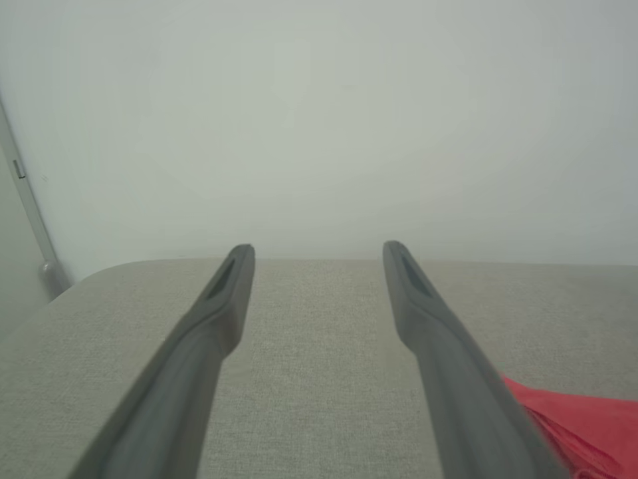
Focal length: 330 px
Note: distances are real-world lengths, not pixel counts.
The point at (180,183) and the point at (310,156) sit about 10.7 inches from each other.
Between the point at (79,362) and the point at (323,91), the one lying at greater depth is the point at (323,91).
From where the picture was taken, the point at (393,54) is about 21.4 inches away.
From where the picture was taken, the point at (180,183) is about 26.3 inches away.
The camera is separated from the point at (310,156) by 24.6 inches.
The depth at the point at (189,168) is 25.7 inches.
The depth at the point at (58,118) is 24.7 inches.
Between the point at (58,118) and the point at (323,91), the distance is 20.4 inches.
